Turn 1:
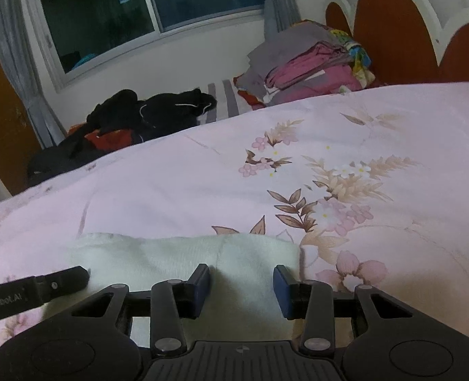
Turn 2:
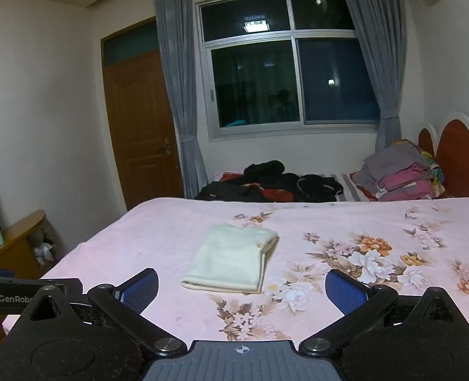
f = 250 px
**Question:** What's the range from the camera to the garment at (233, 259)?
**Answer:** 63.1 cm

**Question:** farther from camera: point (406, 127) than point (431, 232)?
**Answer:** yep

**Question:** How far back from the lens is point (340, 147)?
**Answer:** 224.6 cm

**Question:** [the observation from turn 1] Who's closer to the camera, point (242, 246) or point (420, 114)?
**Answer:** point (242, 246)

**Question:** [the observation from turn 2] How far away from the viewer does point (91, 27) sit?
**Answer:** 231.8 cm

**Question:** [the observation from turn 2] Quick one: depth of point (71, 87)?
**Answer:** 222.0 cm

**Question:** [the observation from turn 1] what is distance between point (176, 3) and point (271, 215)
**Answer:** 183.3 cm

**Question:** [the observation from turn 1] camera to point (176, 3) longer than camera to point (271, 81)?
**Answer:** yep

